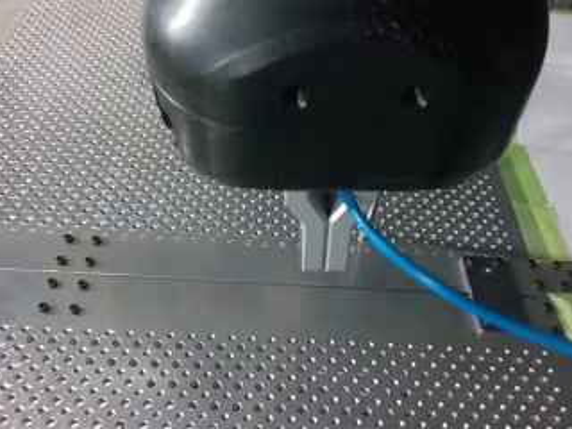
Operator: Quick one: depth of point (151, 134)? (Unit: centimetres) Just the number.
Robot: 73.6
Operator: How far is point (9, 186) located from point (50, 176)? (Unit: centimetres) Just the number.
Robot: 4.7
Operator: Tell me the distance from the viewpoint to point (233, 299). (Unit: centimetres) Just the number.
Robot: 56.8
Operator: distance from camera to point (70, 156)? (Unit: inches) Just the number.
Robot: 27.3
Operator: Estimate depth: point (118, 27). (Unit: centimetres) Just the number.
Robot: 91.2
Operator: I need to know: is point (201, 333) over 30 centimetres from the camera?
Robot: Yep
